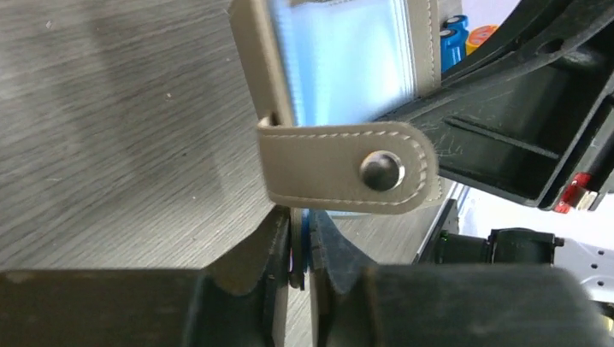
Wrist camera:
### Give me the range from the camera to point (522,218).
759mm

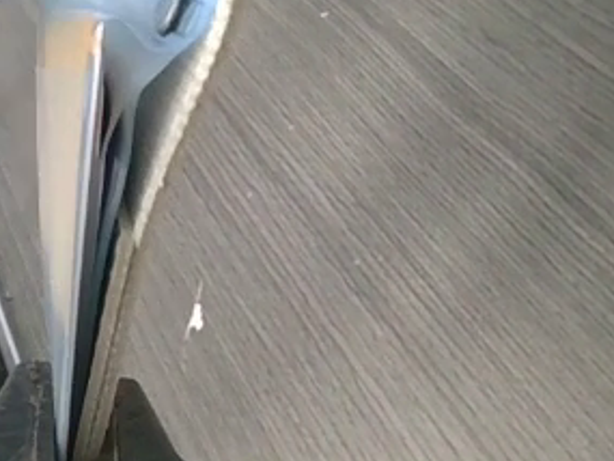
### Give me the range from the camera to point (179,255).
389mm

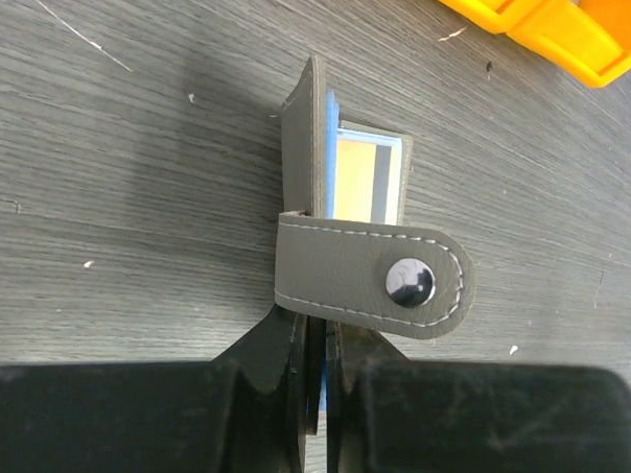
### Give me the range from the camera to point (539,330).
373mm

